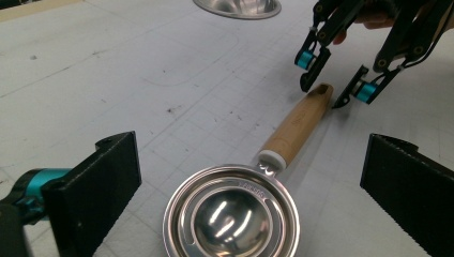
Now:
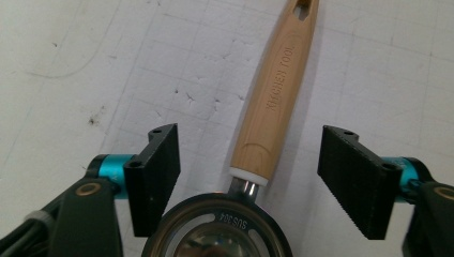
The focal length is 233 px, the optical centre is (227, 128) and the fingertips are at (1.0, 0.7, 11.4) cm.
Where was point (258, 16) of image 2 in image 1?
[293, 93]
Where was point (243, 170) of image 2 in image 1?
[270, 150]
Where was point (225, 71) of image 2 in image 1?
[266, 111]
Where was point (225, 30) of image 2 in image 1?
[271, 93]
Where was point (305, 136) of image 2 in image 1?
[316, 161]
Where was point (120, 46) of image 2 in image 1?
[203, 82]
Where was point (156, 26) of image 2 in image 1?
[229, 80]
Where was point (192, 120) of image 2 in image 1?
[237, 130]
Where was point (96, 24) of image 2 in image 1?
[193, 69]
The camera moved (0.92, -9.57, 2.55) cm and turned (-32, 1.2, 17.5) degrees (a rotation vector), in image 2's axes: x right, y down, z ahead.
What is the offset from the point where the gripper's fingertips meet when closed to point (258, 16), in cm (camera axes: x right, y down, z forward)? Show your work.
Match in image 1: (293, 93)
Lens distortion: small
Without the rotation = (293, 93) rotated by (32, -1.2, -17.5) degrees = (266, -95)
Disparity in y = -95 - 16 = -111 px
Pixels from centre = -95 - 128 = -223 px
Depth = (focal length * move down - pixels from centre * move ahead) / disparity = (233 * (-9.57) - (-223) * 2.55) / (-111) = (-2229.81 - (-568.65)) / (-111) = -1661.16 / (-111) = 15.0 cm
Right of the camera = (x - centre x) * depth / focal length = (258 - 227) * 15.0 / 233 = 2.0 cm
Down from the camera = (y - centre y) * depth / focal length = (16 - 128) * 15.0 / 233 = -7.2 cm
From the fingertips = (right, down, depth) - fingertips = (2.0, -7.2, 15.0) - (1.0, 0.7, 11.4) = (1.0, -7.9, 3.6) cm
If I closed now, would that point be between the fingertips? no
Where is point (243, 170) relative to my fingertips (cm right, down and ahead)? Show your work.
Match in image 1: (270, 150)
Lens distortion: small
Without the rotation = (270, 150) rotated by (32, -1.2, -17.5) degrees = (253, -2)
Disparity in y = -2 - 170 = -172 px
Pixels from centre = -2 - 128 = -130 px
Depth = (focal length * move down - pixels from centre * move ahead) / disparity = (233 * (-9.57) - (-130) * 2.55) / (-172) = (-2229.81 - (-331.5)) / (-172) = -1898.31 / (-172) = 11.0 cm
Right of the camera = (x - centre x) * depth / focal length = (243 - 227) * 11.0 / 233 = 0.8 cm
Down from the camera = (y - centre y) * depth / focal length = (170 - 128) * 11.0 / 233 = 2.0 cm
From the fingertips = (right, down, depth) - fingertips = (0.8, 2.0, 11.0) - (1.0, 0.7, 11.4) = (-0.2, 1.3, -0.4) cm
If I closed now, would that point be between the fingertips? maybe
